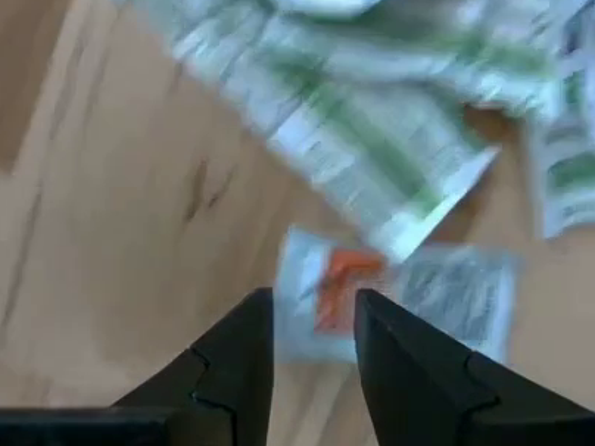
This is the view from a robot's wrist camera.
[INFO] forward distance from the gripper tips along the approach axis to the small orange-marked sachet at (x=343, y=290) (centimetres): 0.8
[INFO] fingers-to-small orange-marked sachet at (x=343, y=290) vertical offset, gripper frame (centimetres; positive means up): +0.2
